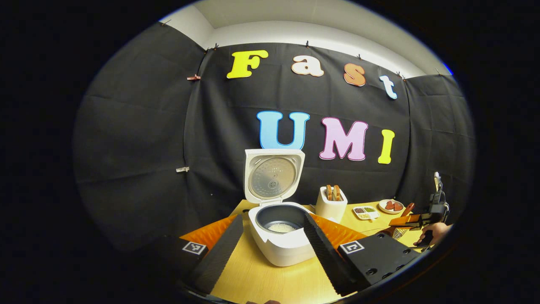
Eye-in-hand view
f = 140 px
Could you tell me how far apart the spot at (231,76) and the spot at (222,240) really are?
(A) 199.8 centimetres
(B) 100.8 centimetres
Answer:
(B) 100.8 centimetres
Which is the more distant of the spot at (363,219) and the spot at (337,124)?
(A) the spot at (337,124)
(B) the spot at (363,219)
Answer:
(A) the spot at (337,124)
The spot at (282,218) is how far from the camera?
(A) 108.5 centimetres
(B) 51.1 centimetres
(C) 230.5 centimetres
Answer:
(B) 51.1 centimetres
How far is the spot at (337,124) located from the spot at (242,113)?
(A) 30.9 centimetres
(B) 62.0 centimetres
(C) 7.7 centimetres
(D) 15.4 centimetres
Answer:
(B) 62.0 centimetres
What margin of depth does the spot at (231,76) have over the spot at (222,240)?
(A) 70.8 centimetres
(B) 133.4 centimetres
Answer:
(A) 70.8 centimetres
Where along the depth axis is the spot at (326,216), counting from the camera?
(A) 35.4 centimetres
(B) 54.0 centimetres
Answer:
(B) 54.0 centimetres
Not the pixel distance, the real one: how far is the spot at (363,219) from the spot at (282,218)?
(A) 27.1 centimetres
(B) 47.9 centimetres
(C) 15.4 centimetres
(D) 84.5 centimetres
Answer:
(B) 47.9 centimetres
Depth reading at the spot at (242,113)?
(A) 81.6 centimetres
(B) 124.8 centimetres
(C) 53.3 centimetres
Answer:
(A) 81.6 centimetres
